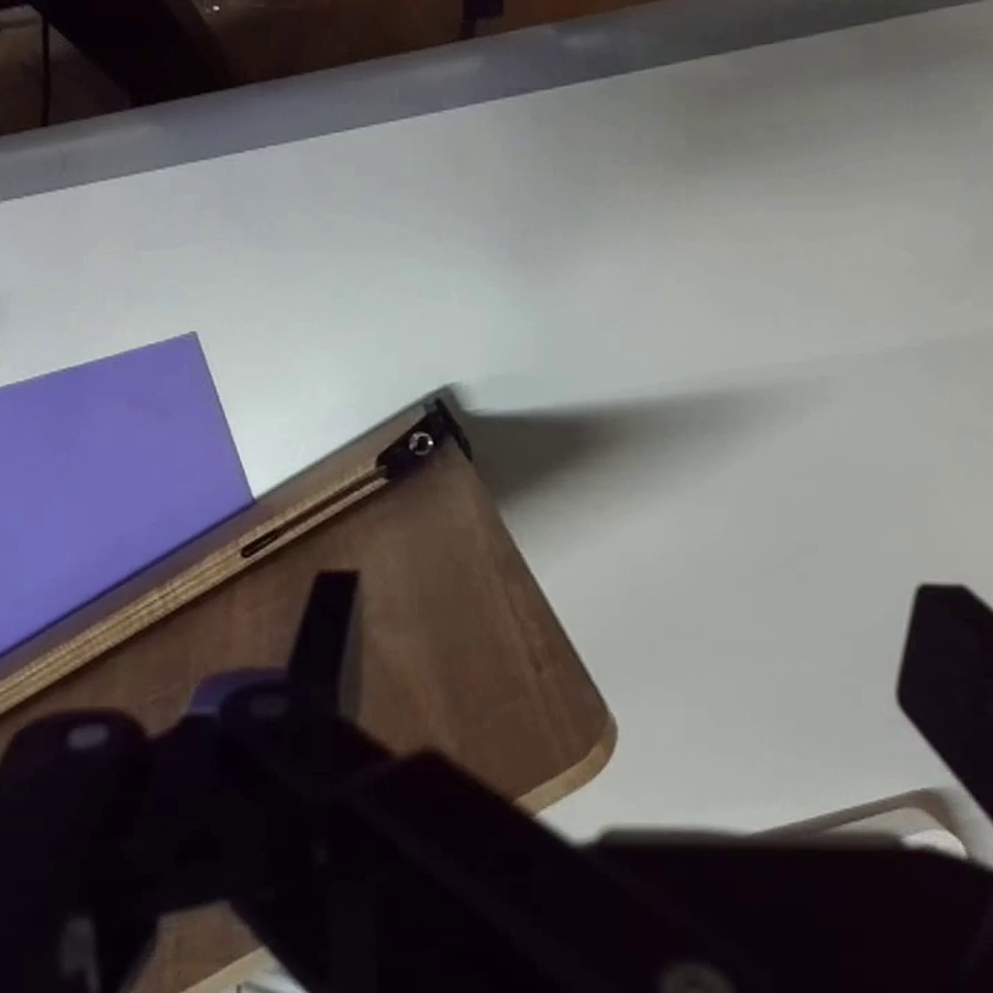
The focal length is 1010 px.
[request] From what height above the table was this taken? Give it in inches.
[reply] Roughly 21.8 inches.
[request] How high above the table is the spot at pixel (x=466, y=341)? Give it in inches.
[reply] Roughly 0.0 inches.
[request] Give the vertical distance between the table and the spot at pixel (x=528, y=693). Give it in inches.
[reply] Roughly 8.7 inches.
